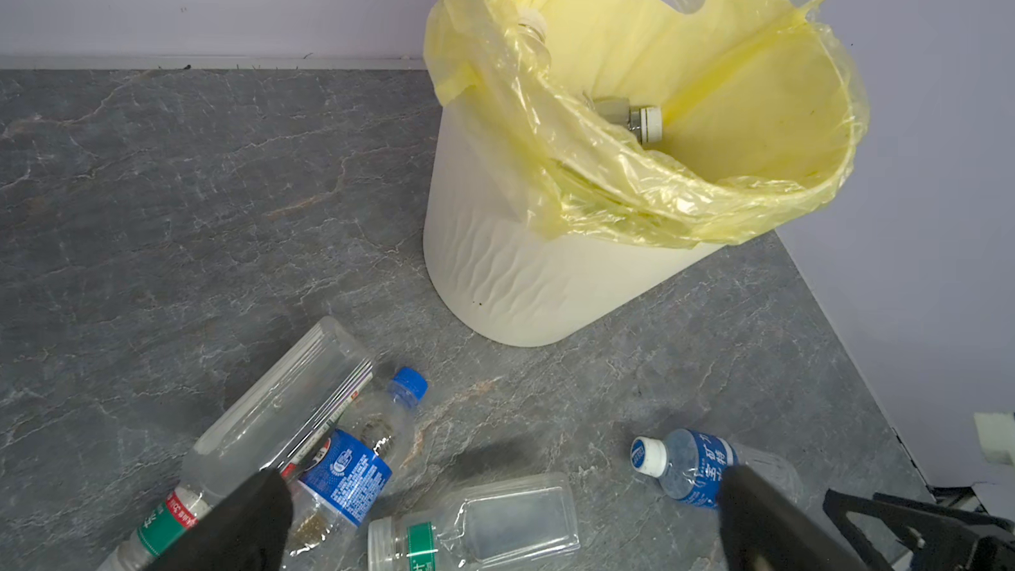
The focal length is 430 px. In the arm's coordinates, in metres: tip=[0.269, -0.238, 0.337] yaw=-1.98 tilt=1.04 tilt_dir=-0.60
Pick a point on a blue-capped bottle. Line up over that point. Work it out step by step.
Blue-capped bottle: at (356, 465)
Going straight down, the gripper lands at: (377, 524)
Gap right in the picture ~ -0.022 m
Gap up in the picture ~ 0.035 m
Picture right, in the arm's axes = (cos(yaw), sin(yaw)) = (cos(-1.98), sin(-1.98)) = (-0.398, -0.917)
Picture up, in the arm's axes = (-sin(yaw), cos(yaw)) = (0.917, -0.398)
Move = gap right * picture right + gap up * picture up = -0.022 * (-0.398, -0.917) + 0.035 * (0.917, -0.398) = (0.041, 0.006) m
Target = tip + move = (0.269, -0.238) + (0.041, 0.006) = (0.310, -0.232) m
Length of the move = sqrt(0.041**2 + 0.006**2) = 0.041 m
Lined up before moving (within 0.02 m)? 0.041 >= 0.02, so no
